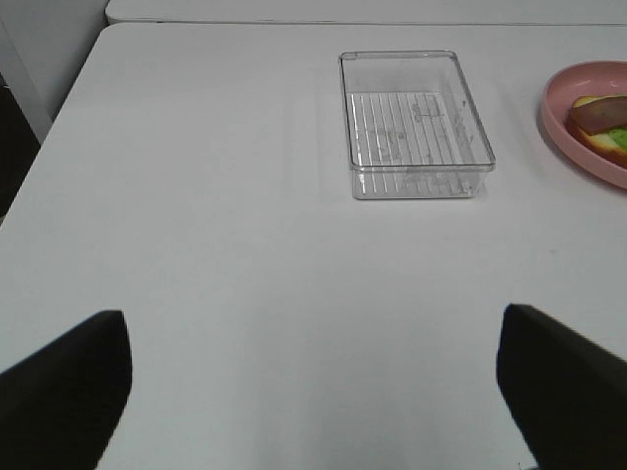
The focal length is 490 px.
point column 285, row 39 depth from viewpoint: 0.653 meters
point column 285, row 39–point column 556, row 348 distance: 0.631 meters
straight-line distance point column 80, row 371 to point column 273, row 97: 0.513 meters
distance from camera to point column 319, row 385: 0.363 meters
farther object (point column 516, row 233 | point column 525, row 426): point column 516, row 233
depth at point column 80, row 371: 0.098 meters
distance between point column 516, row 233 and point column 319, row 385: 0.232 meters
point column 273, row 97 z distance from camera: 0.575 meters
